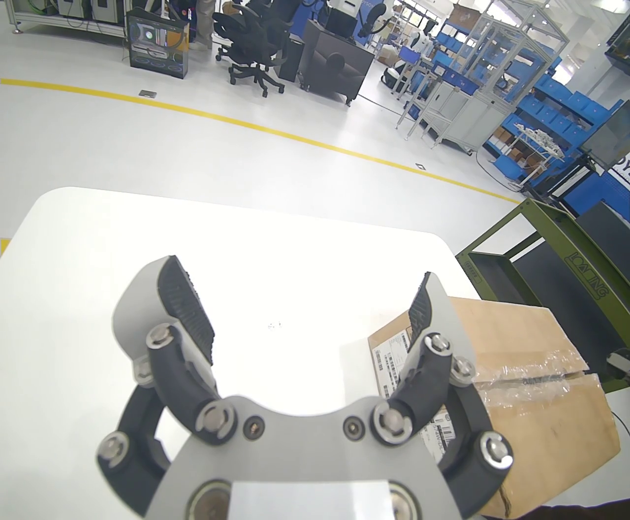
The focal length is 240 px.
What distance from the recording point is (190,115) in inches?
71.88

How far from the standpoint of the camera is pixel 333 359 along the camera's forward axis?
0.401 m

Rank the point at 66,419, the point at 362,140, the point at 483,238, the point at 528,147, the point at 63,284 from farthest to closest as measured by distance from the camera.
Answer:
the point at 528,147, the point at 362,140, the point at 483,238, the point at 63,284, the point at 66,419

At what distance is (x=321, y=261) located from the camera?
52.7 centimetres

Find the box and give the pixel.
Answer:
(536, 393)

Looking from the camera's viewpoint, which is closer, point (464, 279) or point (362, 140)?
point (464, 279)

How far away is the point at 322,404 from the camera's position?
35.1 cm

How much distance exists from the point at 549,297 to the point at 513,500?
4.567 ft

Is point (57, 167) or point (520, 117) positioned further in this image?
point (520, 117)

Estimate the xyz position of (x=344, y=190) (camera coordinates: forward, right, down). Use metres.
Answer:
(1.979, 0.320, -0.611)

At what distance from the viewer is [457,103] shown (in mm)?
3392

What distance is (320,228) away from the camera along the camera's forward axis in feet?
1.933

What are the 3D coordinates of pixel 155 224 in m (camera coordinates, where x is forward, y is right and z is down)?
(0.439, -0.287, -0.074)

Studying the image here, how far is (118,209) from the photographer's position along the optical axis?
16.95 inches

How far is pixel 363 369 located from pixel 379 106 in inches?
189.68

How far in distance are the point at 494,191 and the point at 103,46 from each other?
5.227 metres

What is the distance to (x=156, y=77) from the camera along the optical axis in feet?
6.583

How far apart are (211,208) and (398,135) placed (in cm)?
372.8
